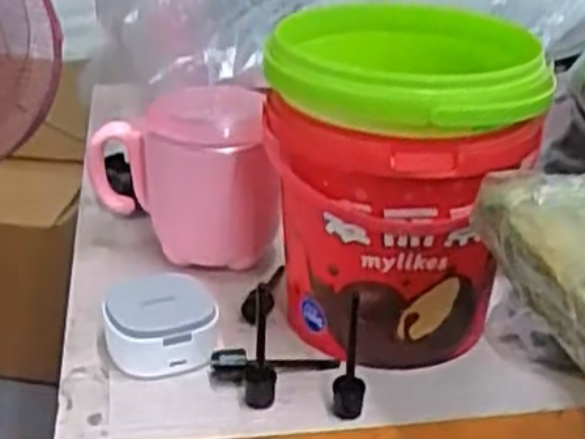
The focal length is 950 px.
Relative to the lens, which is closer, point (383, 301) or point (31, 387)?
point (383, 301)

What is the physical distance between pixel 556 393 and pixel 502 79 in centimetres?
16.3

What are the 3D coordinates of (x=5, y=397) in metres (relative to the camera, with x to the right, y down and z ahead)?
(-0.503, 0.313, 1.696)

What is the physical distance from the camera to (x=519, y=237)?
1.054 ft

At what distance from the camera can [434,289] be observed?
451mm

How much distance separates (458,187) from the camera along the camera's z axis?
42.3 centimetres

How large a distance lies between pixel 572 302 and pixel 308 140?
0.184 meters

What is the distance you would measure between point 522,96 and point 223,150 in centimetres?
16.5

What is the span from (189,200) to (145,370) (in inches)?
5.20

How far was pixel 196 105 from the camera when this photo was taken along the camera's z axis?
53.3 cm

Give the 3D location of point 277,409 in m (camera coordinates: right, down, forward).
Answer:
(-0.007, 0.090, 0.453)

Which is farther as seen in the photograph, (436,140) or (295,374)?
(295,374)

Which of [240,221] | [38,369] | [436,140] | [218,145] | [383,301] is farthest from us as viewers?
[38,369]

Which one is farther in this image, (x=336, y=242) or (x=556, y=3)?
(x=556, y=3)

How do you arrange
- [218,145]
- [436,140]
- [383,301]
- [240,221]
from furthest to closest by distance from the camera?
[240,221]
[218,145]
[383,301]
[436,140]

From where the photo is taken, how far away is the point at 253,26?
0.624 metres

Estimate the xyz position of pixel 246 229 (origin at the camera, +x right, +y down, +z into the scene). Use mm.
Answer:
(-28, 6, 580)

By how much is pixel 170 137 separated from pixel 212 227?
0.300ft

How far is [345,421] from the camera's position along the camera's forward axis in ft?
1.430

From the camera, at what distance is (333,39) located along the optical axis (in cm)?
49.2

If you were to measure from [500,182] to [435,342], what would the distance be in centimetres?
14.5

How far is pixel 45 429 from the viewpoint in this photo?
5.582 ft

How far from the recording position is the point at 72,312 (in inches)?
20.23
